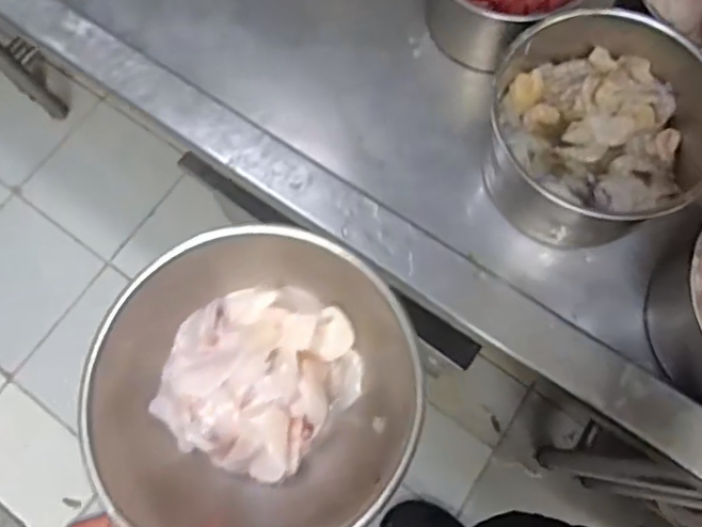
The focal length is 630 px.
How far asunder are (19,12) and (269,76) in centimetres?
25.6

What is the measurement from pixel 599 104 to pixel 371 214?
0.219 meters

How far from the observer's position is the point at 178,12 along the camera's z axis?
0.630m

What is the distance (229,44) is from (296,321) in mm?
366

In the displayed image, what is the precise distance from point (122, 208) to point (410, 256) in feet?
4.173

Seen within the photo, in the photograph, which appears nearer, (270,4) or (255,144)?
(255,144)

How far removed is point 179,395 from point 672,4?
54.7 cm

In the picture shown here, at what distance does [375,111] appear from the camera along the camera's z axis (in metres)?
0.594

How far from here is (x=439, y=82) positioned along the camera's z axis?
0.603 meters

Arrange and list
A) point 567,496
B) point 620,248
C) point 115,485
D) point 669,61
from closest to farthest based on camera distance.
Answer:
point 115,485
point 669,61
point 620,248
point 567,496

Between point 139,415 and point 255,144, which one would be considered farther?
point 255,144

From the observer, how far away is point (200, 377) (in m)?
0.373

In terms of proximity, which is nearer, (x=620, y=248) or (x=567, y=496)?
(x=620, y=248)

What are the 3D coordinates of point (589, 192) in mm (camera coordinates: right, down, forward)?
(198, -61, 521)

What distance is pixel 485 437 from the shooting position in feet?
4.305

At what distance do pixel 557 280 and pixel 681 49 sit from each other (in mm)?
213

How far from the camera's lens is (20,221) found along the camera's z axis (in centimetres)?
146.6

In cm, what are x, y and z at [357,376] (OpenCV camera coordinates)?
(0.4, 6.6, 39.0)

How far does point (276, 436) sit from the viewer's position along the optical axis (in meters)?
0.364

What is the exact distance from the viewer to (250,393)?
14.24 inches

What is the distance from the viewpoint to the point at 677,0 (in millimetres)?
567

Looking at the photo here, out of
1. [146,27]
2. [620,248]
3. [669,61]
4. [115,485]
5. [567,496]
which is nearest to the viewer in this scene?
[115,485]

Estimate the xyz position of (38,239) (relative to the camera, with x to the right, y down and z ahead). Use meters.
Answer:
(-0.720, -0.061, 1.473)
